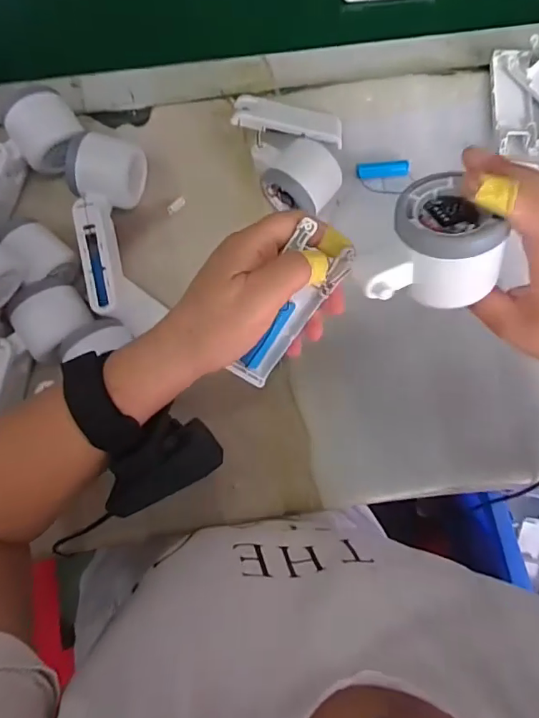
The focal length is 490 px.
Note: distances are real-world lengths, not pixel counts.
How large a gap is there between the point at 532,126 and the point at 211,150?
12.34 inches

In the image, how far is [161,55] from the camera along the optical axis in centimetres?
77.0

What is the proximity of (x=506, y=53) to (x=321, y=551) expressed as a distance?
1.600 feet

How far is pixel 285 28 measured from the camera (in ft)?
2.66

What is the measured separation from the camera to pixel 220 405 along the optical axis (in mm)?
434

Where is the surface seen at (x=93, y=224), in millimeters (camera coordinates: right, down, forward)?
(-148, -114, 411)

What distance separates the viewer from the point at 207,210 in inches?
18.24

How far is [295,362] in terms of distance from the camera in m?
0.44

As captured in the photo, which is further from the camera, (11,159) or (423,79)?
(423,79)

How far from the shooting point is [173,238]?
1.496ft

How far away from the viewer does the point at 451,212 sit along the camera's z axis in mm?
250

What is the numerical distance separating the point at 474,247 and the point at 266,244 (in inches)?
4.33

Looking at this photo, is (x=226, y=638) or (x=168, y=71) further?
(x=168, y=71)

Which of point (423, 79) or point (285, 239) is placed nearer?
point (285, 239)

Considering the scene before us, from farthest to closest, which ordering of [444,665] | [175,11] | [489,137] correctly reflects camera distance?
[175,11]
[489,137]
[444,665]

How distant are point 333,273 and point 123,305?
0.659 feet

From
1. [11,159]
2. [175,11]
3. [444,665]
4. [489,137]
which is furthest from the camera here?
[175,11]

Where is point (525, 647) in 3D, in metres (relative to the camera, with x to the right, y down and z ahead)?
(0.133, 0.150, 0.254)

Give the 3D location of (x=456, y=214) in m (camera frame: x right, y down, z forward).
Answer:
(0.097, -0.075, 0.248)

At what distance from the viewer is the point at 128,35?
0.73 m

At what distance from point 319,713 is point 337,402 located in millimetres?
252

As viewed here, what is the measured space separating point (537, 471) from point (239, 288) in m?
0.34

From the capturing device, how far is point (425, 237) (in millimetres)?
248
